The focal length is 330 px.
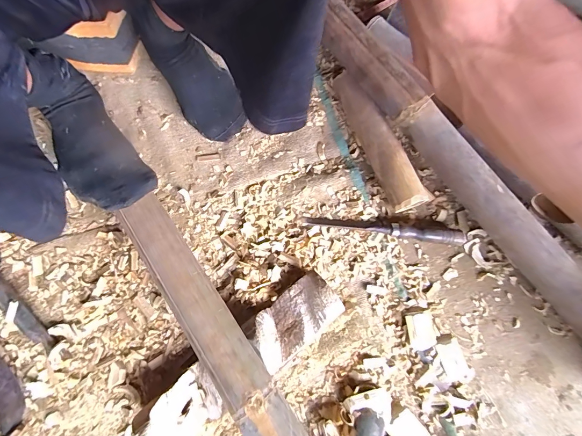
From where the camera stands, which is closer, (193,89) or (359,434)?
(359,434)

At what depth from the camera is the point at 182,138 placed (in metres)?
0.521

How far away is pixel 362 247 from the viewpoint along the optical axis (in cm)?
50.8

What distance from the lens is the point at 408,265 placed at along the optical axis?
20.18 inches

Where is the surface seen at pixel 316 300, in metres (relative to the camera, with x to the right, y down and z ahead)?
(0.032, 0.110, 0.440)

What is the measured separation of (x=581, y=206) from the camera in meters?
0.262

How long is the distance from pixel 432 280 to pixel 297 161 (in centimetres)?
27.4

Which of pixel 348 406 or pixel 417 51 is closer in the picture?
pixel 417 51

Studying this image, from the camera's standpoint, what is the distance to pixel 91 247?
1.519 feet

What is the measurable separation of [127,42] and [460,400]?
0.702 meters

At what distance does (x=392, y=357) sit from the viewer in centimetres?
47.2

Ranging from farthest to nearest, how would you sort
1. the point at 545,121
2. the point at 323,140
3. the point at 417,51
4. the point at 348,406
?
the point at 323,140 > the point at 348,406 > the point at 417,51 > the point at 545,121

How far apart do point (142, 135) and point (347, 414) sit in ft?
1.662

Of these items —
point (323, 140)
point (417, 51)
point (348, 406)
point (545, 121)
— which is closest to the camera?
point (545, 121)

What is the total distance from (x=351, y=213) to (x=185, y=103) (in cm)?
30.9

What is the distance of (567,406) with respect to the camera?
0.479 meters

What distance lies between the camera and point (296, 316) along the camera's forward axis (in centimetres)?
44.6

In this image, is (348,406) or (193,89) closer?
(348,406)

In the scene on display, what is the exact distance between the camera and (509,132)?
268 mm

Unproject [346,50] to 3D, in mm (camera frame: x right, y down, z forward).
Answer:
(80, -244, 489)

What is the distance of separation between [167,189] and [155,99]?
15.6 centimetres

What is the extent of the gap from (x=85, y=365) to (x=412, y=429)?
0.446m

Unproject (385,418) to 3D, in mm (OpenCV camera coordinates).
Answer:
(123, 263, 445)
